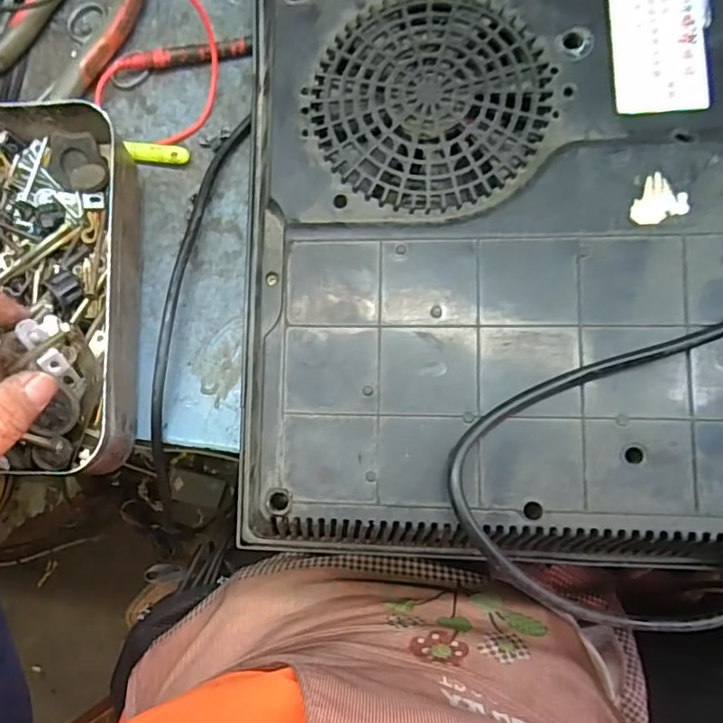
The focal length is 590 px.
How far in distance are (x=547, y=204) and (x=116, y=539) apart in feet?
3.427

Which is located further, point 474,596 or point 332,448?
point 474,596

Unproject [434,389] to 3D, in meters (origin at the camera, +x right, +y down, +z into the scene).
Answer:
(0.033, 0.016, 0.301)

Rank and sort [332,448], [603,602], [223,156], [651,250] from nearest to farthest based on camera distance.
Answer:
[332,448]
[651,250]
[223,156]
[603,602]

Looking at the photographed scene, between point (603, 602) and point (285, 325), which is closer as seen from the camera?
point (285, 325)

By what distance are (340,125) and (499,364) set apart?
0.151 m

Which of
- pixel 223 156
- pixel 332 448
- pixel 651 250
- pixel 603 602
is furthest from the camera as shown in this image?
pixel 603 602

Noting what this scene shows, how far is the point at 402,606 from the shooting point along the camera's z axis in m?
0.382

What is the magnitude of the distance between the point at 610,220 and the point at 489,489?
14.6 centimetres

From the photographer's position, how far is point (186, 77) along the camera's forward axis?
39.3 cm

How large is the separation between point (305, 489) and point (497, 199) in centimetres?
17.8

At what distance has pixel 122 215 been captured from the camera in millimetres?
327

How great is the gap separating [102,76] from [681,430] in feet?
1.291

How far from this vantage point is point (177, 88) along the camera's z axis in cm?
39.1

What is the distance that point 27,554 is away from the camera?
3.386 ft

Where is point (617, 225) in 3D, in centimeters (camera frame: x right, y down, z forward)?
(12.0, -6.3, 32.4)

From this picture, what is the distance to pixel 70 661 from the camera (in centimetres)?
103.5

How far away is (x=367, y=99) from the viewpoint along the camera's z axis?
1.091 feet

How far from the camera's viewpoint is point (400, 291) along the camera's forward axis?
0.311m

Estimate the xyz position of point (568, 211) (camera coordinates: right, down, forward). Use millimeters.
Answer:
(98, -71, 324)

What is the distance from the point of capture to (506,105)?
1.104 feet

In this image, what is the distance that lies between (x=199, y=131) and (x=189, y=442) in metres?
0.200

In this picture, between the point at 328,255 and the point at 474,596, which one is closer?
the point at 328,255
